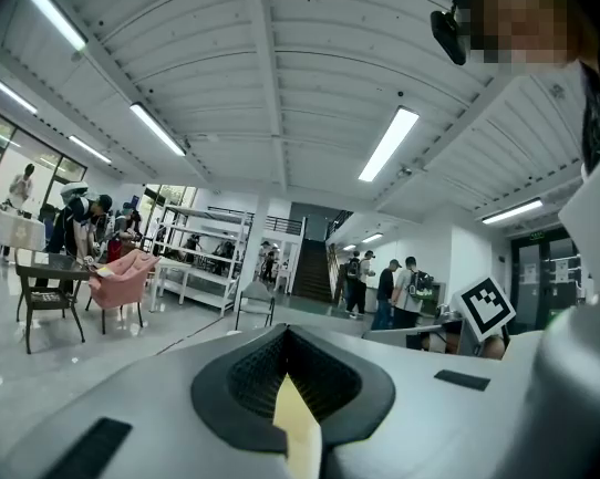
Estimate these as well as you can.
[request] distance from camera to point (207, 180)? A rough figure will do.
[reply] It's 368 cm away.
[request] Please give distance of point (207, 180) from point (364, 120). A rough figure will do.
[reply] The distance is about 363 cm.
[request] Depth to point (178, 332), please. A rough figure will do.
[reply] Somewhere near 163 cm.
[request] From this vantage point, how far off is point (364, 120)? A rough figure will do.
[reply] Roughly 178 cm.
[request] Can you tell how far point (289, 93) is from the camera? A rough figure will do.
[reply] I'd say 159 cm.
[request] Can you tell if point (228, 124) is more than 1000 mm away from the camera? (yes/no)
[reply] Yes
